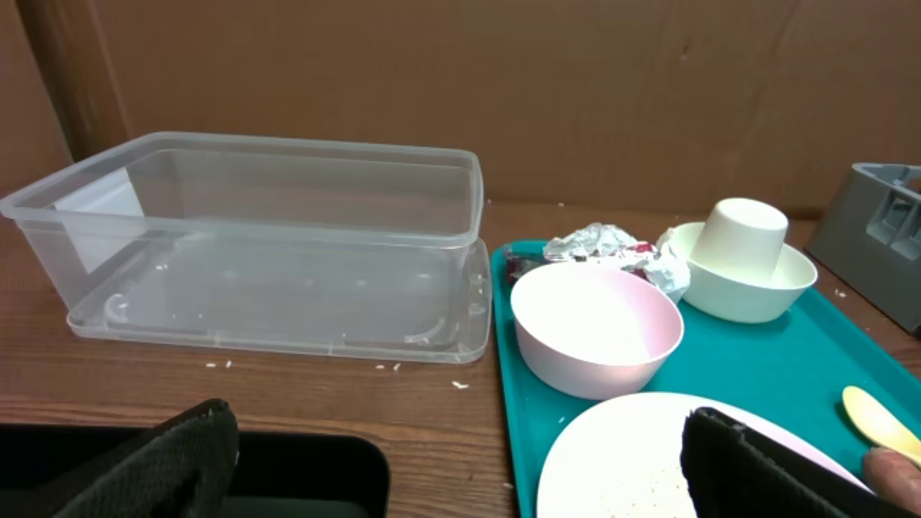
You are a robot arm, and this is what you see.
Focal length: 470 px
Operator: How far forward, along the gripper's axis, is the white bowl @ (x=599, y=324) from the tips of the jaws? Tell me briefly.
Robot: About 24.2 centimetres.
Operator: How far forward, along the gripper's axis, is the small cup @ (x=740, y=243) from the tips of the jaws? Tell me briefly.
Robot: About 28.1 centimetres.
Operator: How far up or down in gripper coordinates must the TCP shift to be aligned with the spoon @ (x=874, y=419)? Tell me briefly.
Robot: It's 15.5 centimetres down.
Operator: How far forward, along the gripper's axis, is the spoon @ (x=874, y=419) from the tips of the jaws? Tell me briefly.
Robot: About 15.7 centimetres.
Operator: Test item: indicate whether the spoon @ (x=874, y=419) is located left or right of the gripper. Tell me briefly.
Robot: From what I can see, right.
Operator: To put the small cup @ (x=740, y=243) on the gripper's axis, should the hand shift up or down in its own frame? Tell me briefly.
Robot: You'd move down.
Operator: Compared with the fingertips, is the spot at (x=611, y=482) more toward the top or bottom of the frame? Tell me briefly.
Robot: The spot at (x=611, y=482) is closer to the bottom edge than the fingertips.
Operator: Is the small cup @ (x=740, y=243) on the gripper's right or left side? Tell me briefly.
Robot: From what I can see, right.
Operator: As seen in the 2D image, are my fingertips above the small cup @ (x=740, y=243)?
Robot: No.
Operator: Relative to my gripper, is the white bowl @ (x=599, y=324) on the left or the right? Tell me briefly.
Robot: Hmm, right.
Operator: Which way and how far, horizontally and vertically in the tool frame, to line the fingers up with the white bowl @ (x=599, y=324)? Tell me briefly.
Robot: You'd move 11.0 centimetres right and 13.7 centimetres down.
